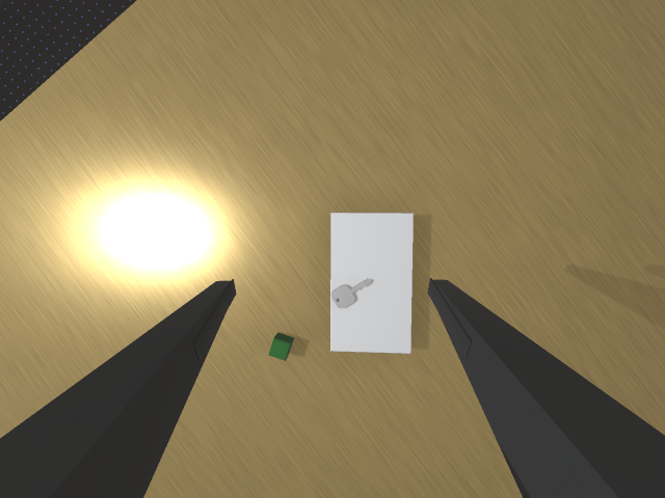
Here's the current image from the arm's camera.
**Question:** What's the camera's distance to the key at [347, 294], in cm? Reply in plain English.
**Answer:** The depth of the key at [347, 294] is 30.7 centimetres.

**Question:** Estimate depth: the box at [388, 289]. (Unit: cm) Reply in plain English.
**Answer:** From the lens, the box at [388, 289] is about 30.8 centimetres away.

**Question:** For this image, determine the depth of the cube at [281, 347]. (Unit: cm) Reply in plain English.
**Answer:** By my estimate, the cube at [281, 347] is 32.2 centimetres from the camera.

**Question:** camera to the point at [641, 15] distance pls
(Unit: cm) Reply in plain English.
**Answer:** The estimated depth of the point at [641, 15] from the camera is 30.6 centimetres.

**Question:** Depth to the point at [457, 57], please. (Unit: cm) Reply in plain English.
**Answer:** The range from the camera to the point at [457, 57] is 31.9 centimetres.

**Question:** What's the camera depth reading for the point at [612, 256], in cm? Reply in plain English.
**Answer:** The camera is separated from the point at [612, 256] by 31.8 centimetres.

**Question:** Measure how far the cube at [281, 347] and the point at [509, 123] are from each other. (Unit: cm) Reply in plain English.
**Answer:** Between the cube at [281, 347] and the point at [509, 123], the distance is 37.9 centimetres.

